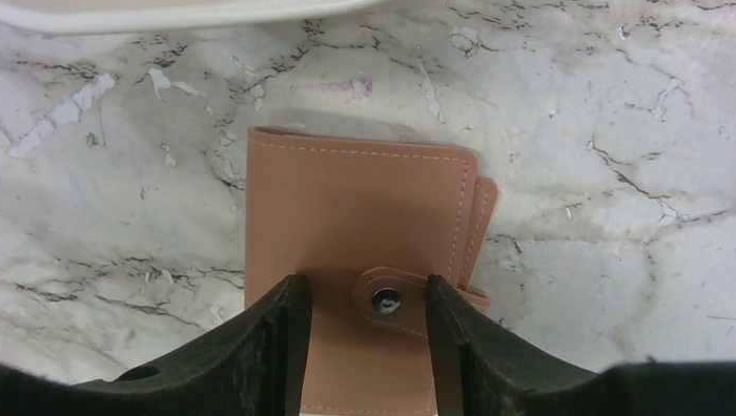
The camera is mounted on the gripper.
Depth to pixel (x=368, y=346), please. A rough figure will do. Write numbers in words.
sixteen centimetres

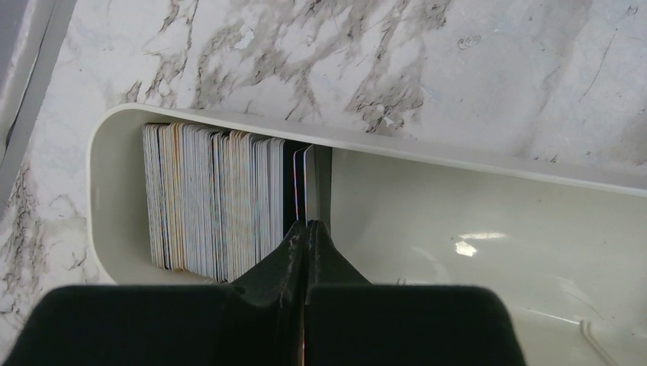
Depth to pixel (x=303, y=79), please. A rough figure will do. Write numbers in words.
twenty-one centimetres

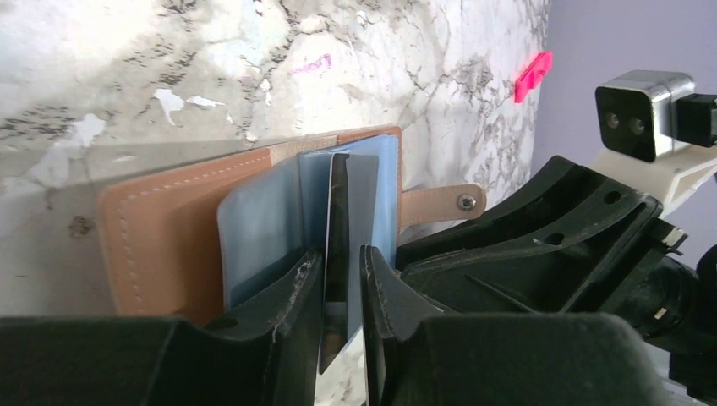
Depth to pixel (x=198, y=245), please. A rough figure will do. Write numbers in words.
eleven centimetres

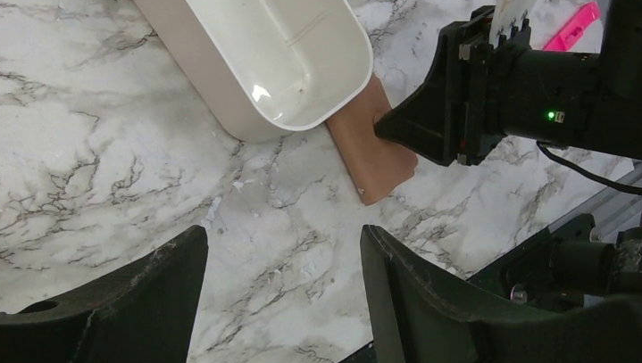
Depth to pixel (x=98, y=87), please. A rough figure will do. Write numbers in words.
twenty-six centimetres

